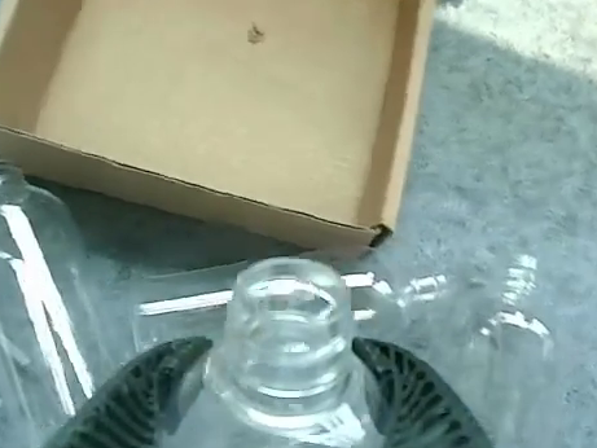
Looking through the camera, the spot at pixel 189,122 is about 24.9 cm away.
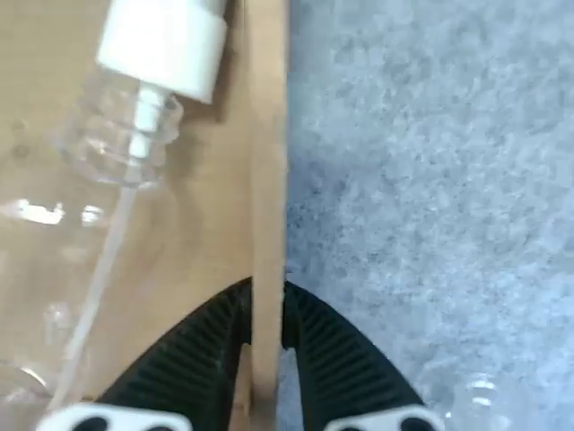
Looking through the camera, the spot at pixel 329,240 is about 11.7 cm away.
